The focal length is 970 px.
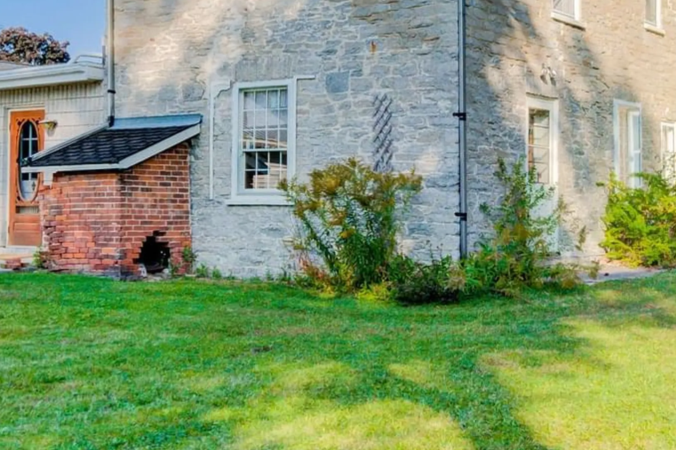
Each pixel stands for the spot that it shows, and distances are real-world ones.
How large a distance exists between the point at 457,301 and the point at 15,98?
960cm

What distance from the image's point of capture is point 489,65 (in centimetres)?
1147

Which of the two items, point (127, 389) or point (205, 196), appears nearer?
point (127, 389)

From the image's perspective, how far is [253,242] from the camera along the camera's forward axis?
13.0 metres

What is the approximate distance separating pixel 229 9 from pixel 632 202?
20.6 feet

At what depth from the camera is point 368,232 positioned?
448 inches

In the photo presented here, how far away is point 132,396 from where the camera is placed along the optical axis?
614 cm

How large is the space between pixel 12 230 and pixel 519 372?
1226 centimetres

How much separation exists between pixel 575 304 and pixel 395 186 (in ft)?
8.25

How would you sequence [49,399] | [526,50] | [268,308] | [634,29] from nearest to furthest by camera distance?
[49,399], [268,308], [526,50], [634,29]

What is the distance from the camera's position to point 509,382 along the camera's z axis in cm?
636

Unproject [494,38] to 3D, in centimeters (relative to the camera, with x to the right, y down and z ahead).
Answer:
(189, -226, 1152)

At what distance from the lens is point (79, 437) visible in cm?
526

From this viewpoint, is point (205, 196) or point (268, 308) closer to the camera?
point (268, 308)

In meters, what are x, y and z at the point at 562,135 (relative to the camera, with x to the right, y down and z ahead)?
(3.04, -1.19, 12.82)

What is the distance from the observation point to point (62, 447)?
200 inches

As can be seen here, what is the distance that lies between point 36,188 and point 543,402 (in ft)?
41.4

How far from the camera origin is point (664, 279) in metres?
11.5

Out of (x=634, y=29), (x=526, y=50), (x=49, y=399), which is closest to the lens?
(x=49, y=399)

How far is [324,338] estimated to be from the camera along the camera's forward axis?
812cm

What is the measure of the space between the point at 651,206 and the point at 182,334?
7854 mm

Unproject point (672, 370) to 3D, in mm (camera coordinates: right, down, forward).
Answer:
(2320, 1019, 6632)
